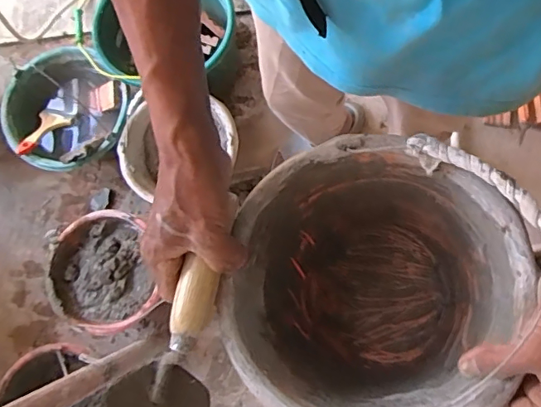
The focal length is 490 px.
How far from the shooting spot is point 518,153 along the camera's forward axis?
111.4 cm

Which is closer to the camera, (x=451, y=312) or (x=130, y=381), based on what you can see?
(x=130, y=381)

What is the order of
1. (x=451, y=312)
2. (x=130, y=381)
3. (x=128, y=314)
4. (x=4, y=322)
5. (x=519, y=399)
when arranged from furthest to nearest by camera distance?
(x=4, y=322)
(x=128, y=314)
(x=451, y=312)
(x=130, y=381)
(x=519, y=399)

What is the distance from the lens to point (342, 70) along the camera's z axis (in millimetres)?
468

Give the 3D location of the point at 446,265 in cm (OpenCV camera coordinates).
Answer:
(19.5, 6.8, 52.8)

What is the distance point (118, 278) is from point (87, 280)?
63 mm

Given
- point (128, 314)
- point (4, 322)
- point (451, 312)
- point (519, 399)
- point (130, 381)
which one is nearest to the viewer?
point (519, 399)

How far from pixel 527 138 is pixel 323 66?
84.5 centimetres

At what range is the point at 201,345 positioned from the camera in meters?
1.152

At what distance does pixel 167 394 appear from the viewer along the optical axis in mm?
433

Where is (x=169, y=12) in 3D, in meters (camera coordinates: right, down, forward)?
(-0.070, -0.136, 0.355)

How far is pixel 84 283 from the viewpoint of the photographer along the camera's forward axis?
1.082 metres

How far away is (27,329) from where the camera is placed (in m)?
1.213

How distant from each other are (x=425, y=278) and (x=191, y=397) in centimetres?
26.8

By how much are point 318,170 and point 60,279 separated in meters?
0.804

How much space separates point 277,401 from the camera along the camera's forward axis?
0.393m

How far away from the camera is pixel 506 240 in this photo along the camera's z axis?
38.5 centimetres

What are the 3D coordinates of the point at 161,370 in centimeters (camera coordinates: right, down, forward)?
(-8.7, 13.6, 43.4)

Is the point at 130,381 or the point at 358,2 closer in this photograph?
the point at 358,2

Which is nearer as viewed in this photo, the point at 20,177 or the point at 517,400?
the point at 517,400

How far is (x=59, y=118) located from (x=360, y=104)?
2.232ft

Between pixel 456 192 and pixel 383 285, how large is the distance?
176mm

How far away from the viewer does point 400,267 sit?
21.74 inches
